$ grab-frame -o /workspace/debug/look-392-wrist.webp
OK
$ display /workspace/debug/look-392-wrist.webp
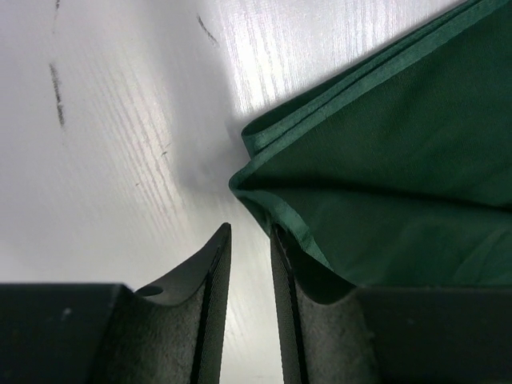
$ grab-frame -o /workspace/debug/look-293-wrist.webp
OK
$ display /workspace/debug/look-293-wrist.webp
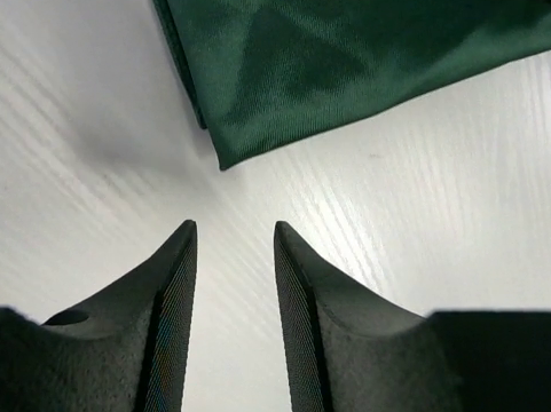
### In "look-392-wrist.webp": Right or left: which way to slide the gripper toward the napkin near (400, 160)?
right

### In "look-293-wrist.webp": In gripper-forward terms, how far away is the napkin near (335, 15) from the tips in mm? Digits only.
50

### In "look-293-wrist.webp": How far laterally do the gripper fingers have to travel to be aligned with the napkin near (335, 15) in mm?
33 right

